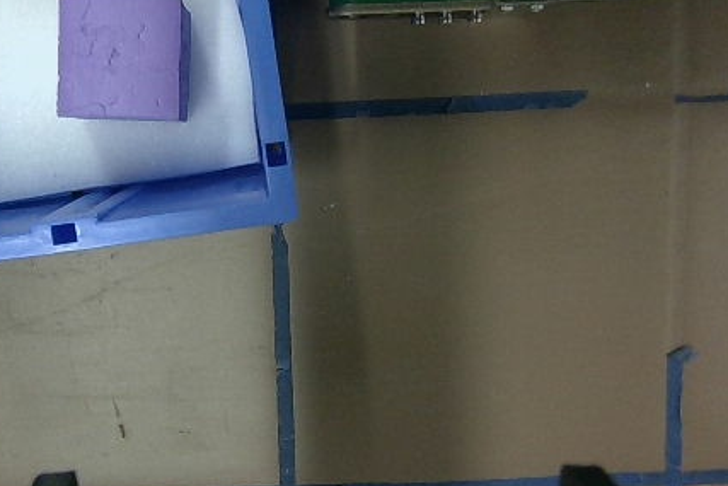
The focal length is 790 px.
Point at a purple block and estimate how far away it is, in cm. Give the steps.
Location: (123, 43)
Opposite edges: (60, 54), (188, 58)
Size in pixels = √((188 − 60)² + (58 − 54)²) = 128 px
True size ≈ 6.1 cm
Depth = focal length × true size ÷ size in pixels = 790 × 6.1 ÷ 128 = 37.6 cm
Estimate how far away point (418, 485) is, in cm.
49.3
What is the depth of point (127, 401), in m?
0.49
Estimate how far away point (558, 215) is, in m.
0.47
